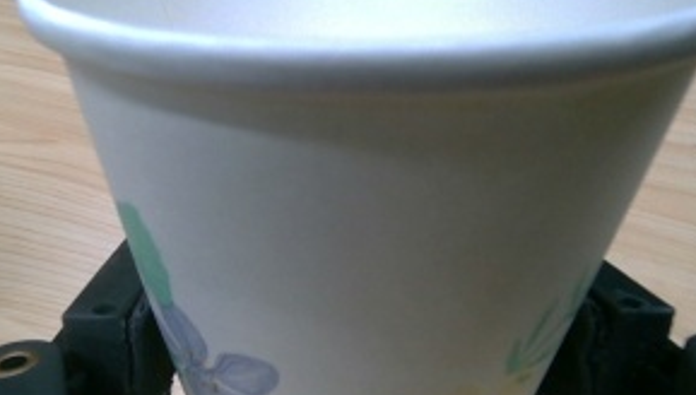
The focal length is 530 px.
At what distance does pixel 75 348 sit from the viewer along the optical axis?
2.60 inches

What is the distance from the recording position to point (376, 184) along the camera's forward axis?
39 millimetres

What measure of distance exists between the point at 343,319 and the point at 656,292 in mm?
192

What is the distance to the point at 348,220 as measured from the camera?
1.62 inches

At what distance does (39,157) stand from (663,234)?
0.29 meters

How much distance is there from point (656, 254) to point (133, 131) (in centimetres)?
22.2

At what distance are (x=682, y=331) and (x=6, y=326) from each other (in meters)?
0.25

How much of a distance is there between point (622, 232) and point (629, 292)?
0.531ft

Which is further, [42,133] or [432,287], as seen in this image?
[42,133]

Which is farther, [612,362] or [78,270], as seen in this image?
[78,270]

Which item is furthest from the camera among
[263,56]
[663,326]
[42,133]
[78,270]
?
[42,133]

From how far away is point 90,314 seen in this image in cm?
6.6

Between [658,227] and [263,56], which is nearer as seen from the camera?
[263,56]

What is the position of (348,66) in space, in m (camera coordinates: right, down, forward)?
(0.000, -0.008, 0.033)

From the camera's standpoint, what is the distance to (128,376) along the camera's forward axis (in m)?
0.07

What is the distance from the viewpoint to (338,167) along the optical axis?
0.04 metres

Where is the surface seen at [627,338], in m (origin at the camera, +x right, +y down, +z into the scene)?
(0.037, 0.019, 0.072)

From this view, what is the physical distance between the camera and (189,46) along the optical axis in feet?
0.11

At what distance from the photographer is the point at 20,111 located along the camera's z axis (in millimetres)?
289

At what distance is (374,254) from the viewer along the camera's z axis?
0.142 ft

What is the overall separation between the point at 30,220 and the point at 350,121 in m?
0.24

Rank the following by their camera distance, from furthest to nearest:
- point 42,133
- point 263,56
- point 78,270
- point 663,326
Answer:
point 42,133, point 78,270, point 663,326, point 263,56

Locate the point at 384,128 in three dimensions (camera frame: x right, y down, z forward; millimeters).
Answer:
(2, -5, 36)
